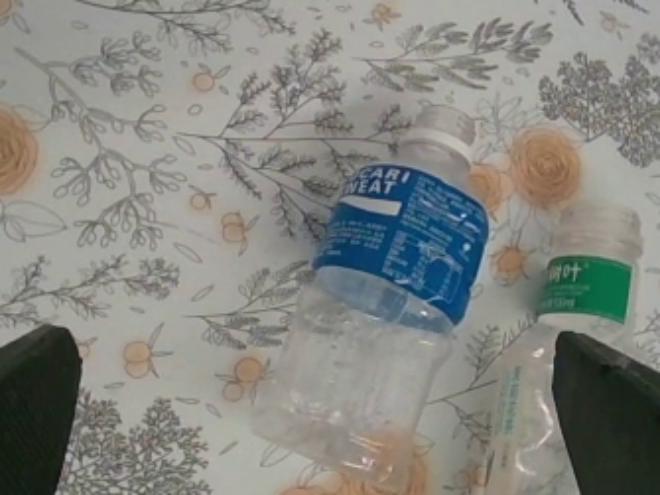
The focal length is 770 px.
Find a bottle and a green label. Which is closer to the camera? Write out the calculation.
Bottle: at (381, 306), depth ≈ 30.8 cm
Green label: at (582, 284), depth ≈ 34.1 cm
Compare the depths: 30.8 < 34.1
Closer to the camera: bottle
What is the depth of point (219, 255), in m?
0.339
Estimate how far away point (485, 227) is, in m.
0.315
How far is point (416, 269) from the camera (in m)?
0.296
